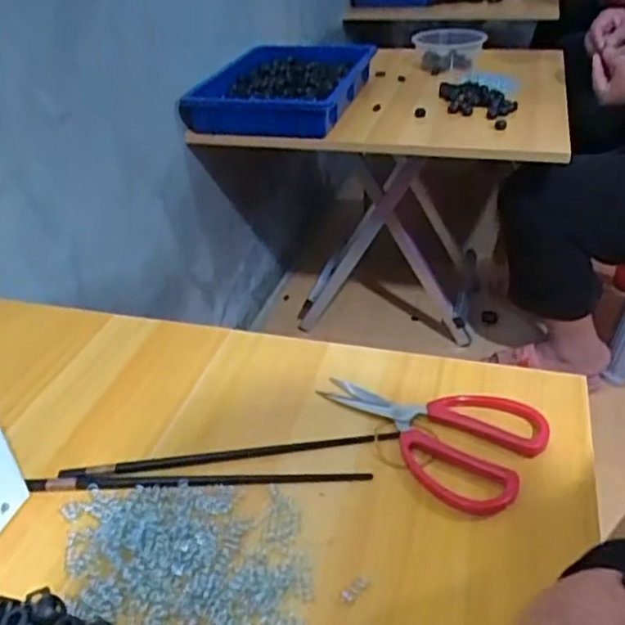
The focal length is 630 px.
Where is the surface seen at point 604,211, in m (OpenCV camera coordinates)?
(0.480, -0.166, 1.039)

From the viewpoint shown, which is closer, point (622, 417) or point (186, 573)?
point (186, 573)

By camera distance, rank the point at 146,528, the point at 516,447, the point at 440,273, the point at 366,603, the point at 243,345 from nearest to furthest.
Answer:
the point at 366,603, the point at 146,528, the point at 516,447, the point at 243,345, the point at 440,273

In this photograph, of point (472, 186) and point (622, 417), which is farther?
point (472, 186)

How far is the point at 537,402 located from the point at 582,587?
22.4cm

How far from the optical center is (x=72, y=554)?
15.16 inches

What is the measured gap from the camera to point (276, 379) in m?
0.513

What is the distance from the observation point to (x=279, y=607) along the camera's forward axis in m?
0.349

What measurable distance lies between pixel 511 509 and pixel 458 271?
1.176 m

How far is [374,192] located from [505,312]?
44.2 cm

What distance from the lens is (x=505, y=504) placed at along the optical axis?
1.287 feet

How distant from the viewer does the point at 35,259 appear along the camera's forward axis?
77.8 centimetres

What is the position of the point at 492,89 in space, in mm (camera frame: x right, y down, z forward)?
(315, -389, 1101)

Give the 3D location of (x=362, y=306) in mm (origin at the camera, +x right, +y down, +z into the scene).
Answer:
(119, -14, 1490)

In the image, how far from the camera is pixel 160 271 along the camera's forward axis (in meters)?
1.061

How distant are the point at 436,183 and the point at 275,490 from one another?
995 millimetres

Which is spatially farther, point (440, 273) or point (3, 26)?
point (440, 273)

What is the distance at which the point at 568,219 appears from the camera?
1.053 metres

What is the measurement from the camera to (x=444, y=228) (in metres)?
1.459

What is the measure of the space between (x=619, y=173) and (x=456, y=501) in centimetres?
82.3

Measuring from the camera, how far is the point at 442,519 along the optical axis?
1.293ft

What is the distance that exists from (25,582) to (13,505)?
2.11 inches

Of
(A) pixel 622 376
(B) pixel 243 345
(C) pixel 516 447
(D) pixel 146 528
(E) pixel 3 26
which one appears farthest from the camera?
(A) pixel 622 376
